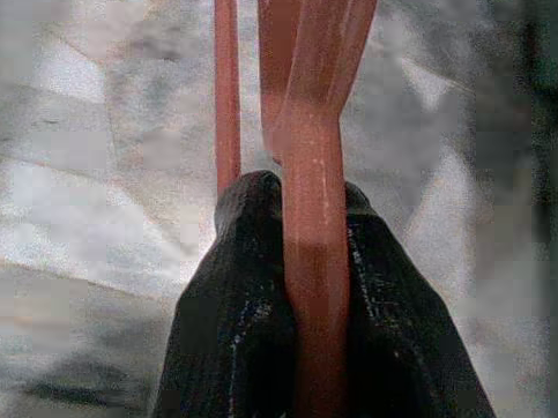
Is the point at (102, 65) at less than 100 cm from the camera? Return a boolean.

true

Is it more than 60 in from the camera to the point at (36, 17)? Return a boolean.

false

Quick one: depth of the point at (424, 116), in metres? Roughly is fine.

0.97 m

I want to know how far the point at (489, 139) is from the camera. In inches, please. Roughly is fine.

40 in

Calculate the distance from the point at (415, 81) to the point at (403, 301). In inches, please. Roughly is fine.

39 in

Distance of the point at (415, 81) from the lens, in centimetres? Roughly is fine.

98 cm

